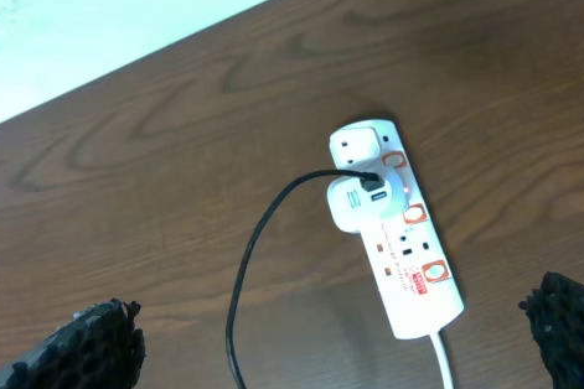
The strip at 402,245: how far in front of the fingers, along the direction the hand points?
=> about 0.234 metres
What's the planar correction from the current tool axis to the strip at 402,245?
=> right by 0.075 metres and down by 0.138 metres
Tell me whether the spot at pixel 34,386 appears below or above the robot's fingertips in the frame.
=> below
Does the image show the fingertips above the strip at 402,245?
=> no
